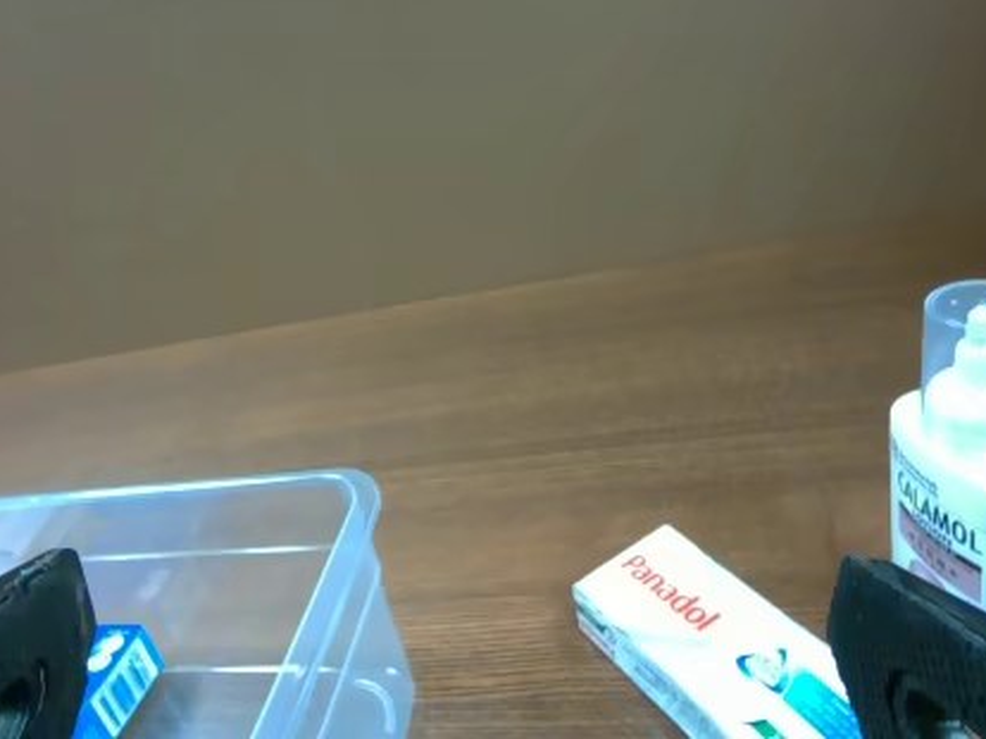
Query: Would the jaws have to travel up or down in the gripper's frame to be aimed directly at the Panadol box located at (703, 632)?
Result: Shift down.
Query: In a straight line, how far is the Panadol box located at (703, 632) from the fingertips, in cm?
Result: About 20.2 cm straight-line.
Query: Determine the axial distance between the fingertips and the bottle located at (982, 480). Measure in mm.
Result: Still 102 mm.
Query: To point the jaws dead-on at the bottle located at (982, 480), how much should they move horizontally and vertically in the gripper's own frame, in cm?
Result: Go 13.8 cm to the right and 6.0 cm down.
